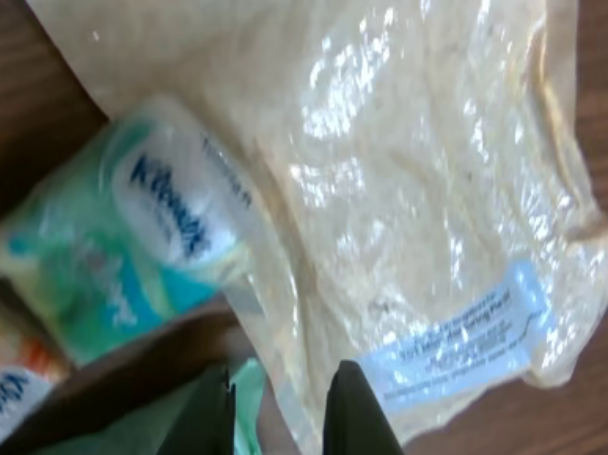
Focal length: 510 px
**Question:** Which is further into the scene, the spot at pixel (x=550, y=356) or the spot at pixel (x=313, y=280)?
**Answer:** spot at pixel (x=550, y=356)

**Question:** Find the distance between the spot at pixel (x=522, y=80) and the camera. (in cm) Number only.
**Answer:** 17.4

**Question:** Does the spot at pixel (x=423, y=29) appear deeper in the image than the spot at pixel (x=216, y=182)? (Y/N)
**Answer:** Y

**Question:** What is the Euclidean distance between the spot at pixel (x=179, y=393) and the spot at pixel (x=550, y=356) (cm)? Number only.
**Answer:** 14.3

